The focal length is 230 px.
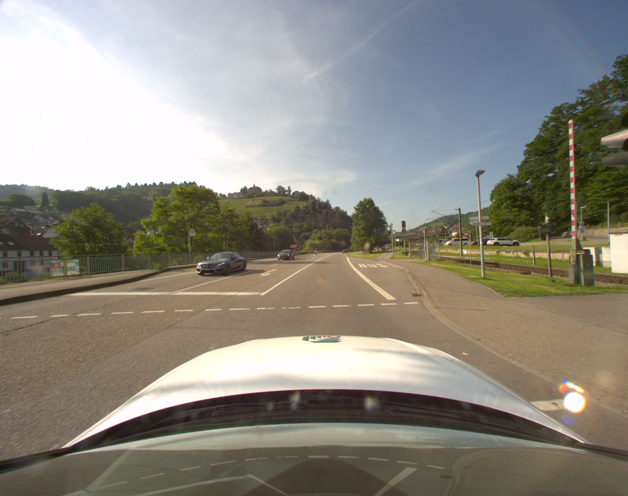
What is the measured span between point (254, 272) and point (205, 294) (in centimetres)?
806

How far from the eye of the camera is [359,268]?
18209 millimetres

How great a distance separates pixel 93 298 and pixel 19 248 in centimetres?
9821

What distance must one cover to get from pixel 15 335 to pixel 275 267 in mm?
16425

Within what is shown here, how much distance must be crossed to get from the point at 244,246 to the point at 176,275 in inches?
1169

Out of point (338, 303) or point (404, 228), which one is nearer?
point (338, 303)

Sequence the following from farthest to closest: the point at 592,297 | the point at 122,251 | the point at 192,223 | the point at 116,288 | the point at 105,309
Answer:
the point at 192,223, the point at 122,251, the point at 116,288, the point at 592,297, the point at 105,309

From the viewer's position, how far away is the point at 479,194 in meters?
9.61

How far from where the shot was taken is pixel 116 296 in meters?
8.00

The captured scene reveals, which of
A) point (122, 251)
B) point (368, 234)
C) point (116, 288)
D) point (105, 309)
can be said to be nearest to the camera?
point (105, 309)

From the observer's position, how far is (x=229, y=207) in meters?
45.4

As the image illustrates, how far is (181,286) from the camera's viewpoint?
1021 cm

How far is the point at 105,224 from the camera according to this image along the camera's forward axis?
2046cm

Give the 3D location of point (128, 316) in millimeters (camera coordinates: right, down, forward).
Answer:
(-4444, 1610, 5499)

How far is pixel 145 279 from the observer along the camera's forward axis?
13220 mm

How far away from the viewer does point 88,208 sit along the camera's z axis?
783 inches

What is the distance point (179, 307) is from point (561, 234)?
9366cm

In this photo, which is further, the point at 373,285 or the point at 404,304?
the point at 373,285

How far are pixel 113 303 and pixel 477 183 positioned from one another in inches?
530

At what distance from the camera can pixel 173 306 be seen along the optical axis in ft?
21.3

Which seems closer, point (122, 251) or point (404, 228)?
point (122, 251)

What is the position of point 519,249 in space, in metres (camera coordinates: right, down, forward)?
(23.78, 0.37, 27.76)

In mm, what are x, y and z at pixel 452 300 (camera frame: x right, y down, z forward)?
(3782, 1492, 6609)
